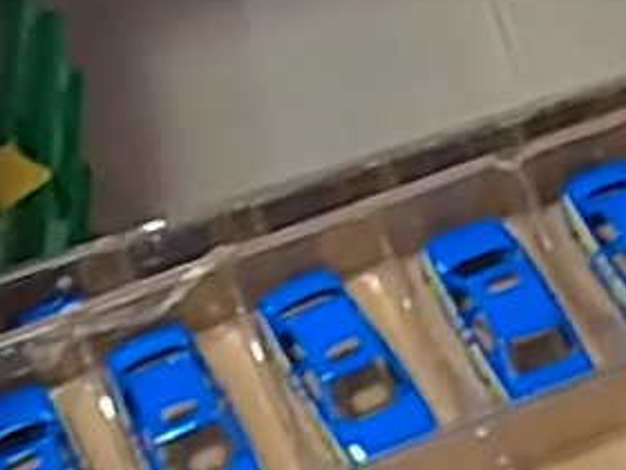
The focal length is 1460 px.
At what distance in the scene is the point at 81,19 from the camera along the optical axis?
1.812 m

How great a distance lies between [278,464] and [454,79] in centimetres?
94.2

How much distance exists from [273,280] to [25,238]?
41.5 cm

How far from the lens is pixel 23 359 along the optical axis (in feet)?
2.397

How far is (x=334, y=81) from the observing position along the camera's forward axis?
1660 mm

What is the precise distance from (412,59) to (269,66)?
0.168m

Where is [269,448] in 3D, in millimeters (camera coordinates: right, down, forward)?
(-22, 105, 715)

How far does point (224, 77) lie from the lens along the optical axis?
5.580 ft

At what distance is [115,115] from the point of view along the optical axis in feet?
5.495

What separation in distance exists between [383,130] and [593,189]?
0.772m

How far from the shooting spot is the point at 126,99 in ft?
5.571

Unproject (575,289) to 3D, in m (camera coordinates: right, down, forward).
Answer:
(0.133, 0.028, 0.735)

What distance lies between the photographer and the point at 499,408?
26.65 inches

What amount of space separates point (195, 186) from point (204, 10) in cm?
32.6

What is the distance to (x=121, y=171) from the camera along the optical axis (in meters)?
1.585

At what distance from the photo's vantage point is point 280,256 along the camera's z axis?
745mm

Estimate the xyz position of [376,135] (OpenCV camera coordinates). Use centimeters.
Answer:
(6.7, -10.3, 152.3)
